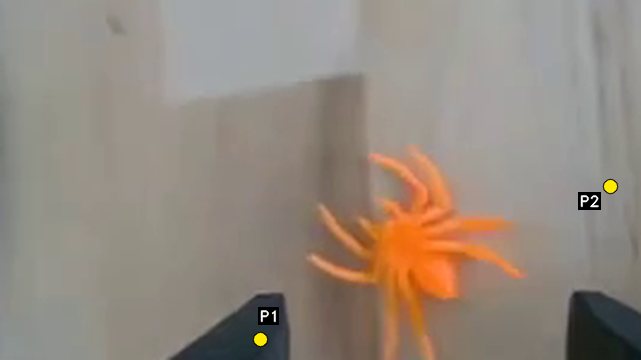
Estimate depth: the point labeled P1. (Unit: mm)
About 88 millimeters
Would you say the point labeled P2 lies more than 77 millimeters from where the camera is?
Yes
